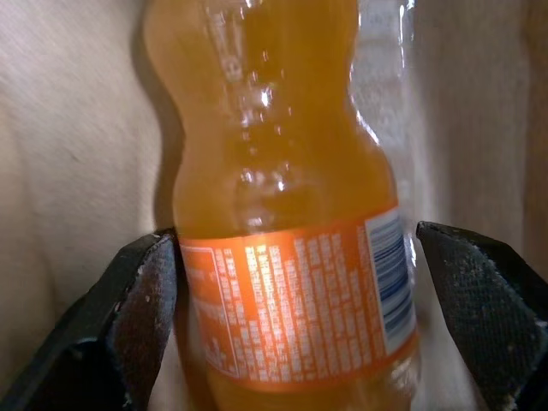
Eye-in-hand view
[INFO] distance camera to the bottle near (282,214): 7 centimetres
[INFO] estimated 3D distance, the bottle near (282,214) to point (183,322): 5 centimetres
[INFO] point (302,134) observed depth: 7 centimetres
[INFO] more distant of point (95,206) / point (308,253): Point (95,206)
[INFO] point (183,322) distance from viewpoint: 9 centimetres
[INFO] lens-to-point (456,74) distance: 11 centimetres
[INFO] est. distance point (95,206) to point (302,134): 6 centimetres
